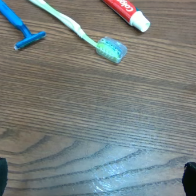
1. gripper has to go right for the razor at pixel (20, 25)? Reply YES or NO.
NO
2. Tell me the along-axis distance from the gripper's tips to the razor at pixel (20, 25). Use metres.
Around 0.177 m
